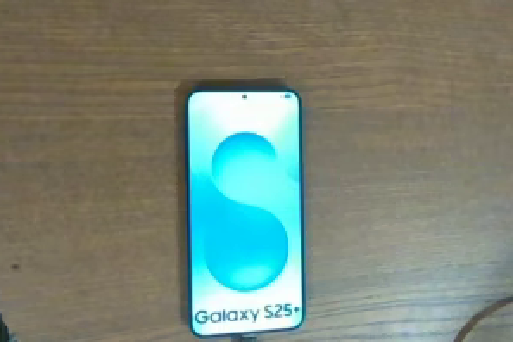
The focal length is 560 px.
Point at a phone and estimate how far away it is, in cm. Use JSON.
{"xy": [244, 164], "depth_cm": 36.2}
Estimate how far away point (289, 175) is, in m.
0.369
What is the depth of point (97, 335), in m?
0.349
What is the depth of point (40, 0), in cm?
34.4
